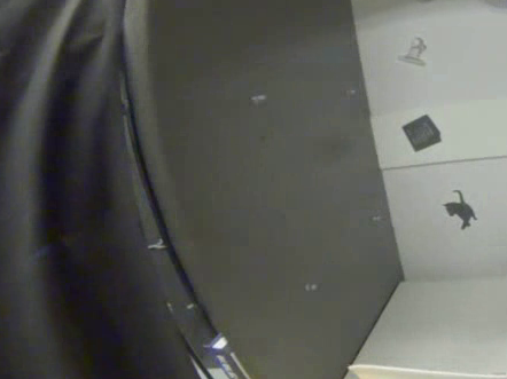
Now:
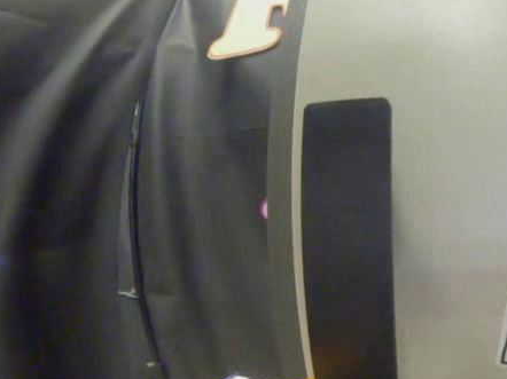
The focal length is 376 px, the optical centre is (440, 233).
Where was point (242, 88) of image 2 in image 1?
hidden
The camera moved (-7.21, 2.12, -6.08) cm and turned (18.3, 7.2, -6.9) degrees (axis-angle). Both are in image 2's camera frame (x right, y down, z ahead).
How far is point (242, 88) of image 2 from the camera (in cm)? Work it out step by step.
Same point in image 1: hidden, so can't triangulate
Depth ≈ 62.9 cm
